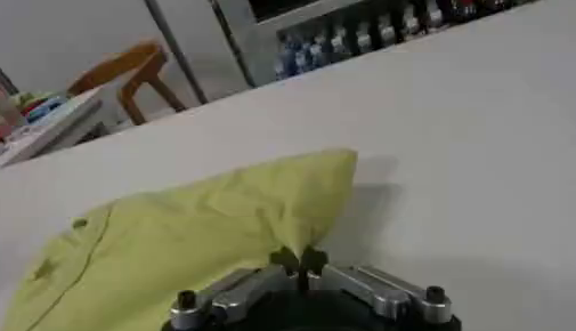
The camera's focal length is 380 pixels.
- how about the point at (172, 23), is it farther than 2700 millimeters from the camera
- No.
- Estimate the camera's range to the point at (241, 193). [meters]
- 0.287 meters.
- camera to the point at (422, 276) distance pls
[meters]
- 0.194 meters.
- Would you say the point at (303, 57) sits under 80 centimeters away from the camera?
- No.
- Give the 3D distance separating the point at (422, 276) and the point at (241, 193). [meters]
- 0.146 meters.
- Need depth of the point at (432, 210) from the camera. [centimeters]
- 22.7 centimeters.
